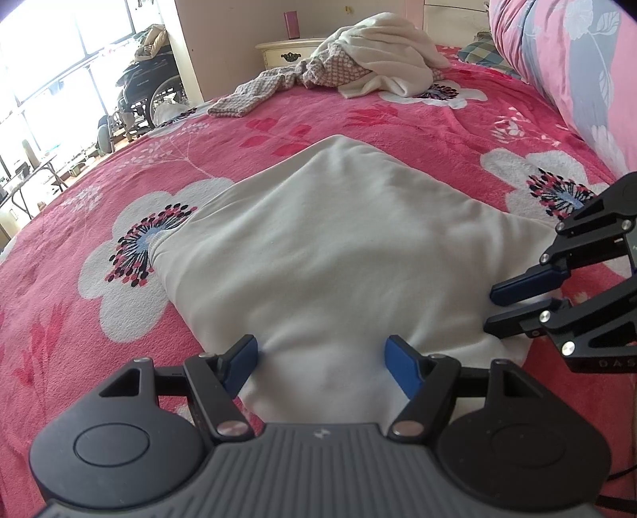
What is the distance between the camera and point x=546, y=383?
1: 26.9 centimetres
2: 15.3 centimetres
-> 2
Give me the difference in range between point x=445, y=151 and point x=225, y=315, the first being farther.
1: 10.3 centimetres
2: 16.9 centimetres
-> 2
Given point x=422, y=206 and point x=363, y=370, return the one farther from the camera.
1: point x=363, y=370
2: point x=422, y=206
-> 2
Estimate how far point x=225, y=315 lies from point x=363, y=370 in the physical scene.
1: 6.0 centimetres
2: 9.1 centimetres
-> 2
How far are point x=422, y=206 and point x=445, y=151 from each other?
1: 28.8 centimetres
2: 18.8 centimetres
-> 2
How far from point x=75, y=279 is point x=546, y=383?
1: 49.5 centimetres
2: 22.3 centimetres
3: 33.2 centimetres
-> 1
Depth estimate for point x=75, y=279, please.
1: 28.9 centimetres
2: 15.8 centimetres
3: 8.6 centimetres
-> 1
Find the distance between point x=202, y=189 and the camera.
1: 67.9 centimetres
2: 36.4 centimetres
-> 2
